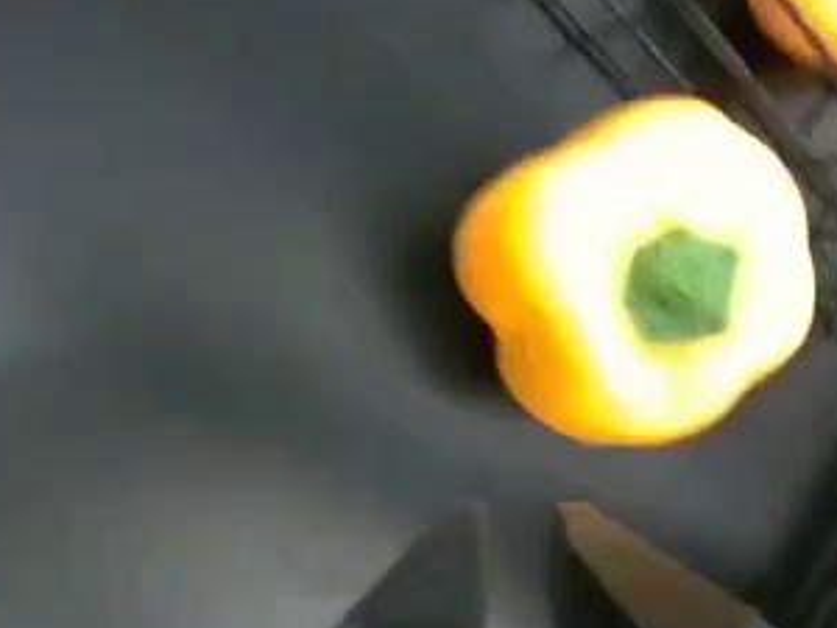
the yellow pepper at (637, 269) width (real) (centimetres) = 8
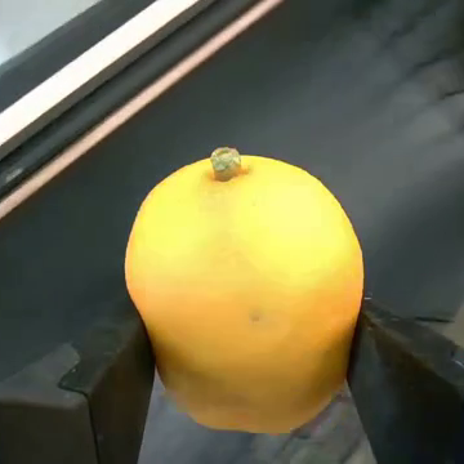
the lemon at (244, 295) width (real) (centimetres) = 5
